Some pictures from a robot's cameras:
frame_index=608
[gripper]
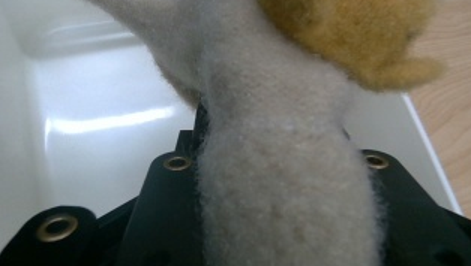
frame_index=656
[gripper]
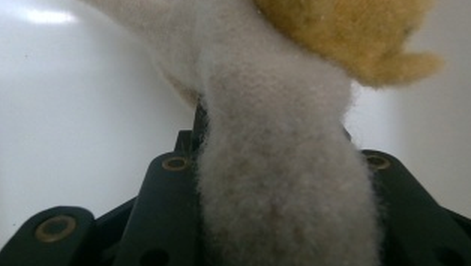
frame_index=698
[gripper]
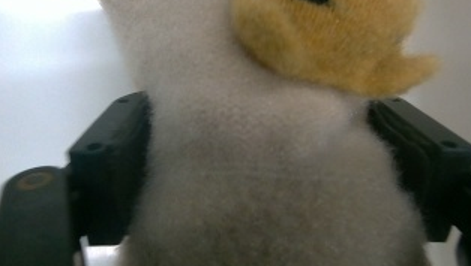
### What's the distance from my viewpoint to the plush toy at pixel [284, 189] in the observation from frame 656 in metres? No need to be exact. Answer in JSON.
{"value_m": 0.06}

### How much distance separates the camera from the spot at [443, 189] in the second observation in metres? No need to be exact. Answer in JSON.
{"value_m": 0.17}

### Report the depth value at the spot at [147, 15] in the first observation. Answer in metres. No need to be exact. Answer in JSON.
{"value_m": 0.10}

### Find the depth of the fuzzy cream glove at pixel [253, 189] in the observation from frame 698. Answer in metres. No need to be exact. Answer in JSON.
{"value_m": 0.07}

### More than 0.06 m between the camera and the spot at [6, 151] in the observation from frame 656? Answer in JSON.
{"value": true}

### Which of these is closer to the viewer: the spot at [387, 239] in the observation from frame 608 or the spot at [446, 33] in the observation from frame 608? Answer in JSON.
{"value": "spot at [387, 239] in the observation from frame 608"}

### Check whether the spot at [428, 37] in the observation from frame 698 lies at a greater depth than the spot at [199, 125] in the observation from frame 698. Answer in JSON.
{"value": true}

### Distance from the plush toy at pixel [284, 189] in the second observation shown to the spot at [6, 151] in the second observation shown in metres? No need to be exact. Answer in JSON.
{"value_m": 0.12}

